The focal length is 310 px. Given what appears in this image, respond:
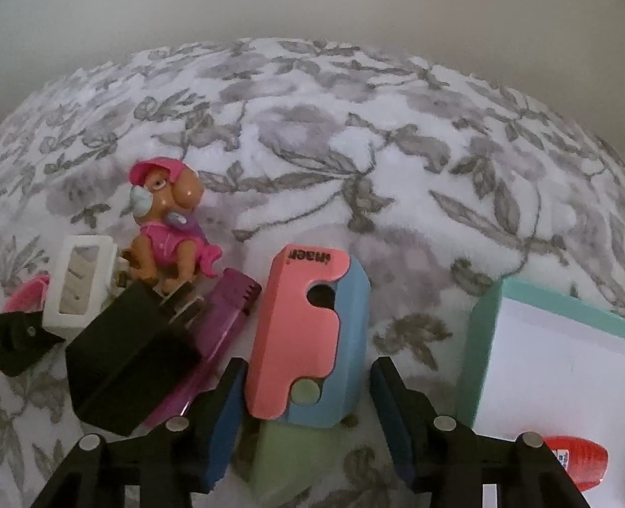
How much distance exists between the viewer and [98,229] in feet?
0.539

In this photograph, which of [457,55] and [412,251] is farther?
[457,55]

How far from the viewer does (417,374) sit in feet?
0.385

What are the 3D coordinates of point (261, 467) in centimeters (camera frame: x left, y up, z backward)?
(1.8, -7.4, -8.8)

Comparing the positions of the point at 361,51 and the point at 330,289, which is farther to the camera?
the point at 361,51

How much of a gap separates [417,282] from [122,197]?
0.188 metres

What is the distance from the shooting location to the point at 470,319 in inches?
5.03

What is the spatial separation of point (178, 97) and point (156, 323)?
241 millimetres

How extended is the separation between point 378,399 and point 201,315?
0.079 meters

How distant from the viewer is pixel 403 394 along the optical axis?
0.087 metres

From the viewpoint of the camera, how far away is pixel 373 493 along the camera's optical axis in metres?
0.092

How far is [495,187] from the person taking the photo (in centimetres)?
16.3

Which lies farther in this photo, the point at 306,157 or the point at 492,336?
the point at 306,157

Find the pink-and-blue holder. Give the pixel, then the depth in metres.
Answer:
(307,332), 0.108 metres

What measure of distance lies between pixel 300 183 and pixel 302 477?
0.476ft

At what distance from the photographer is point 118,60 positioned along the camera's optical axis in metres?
0.363

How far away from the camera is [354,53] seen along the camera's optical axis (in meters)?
0.281

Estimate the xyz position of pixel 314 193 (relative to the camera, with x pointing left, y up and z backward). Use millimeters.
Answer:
(-1, 33, -168)
